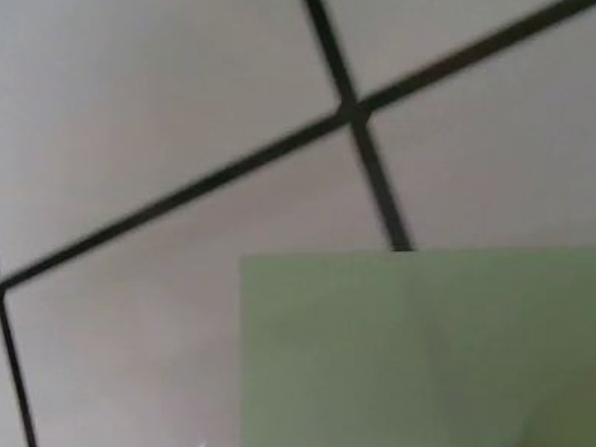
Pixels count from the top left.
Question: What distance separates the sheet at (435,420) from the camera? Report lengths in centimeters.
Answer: 9.9

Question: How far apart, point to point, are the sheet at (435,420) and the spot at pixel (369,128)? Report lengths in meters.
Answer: 0.051

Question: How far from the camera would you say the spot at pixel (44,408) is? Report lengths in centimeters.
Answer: 13.3

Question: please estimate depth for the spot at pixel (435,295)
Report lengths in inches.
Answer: 4.0

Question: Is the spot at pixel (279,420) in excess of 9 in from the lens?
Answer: nope

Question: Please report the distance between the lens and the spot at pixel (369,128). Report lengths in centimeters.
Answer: 10.9

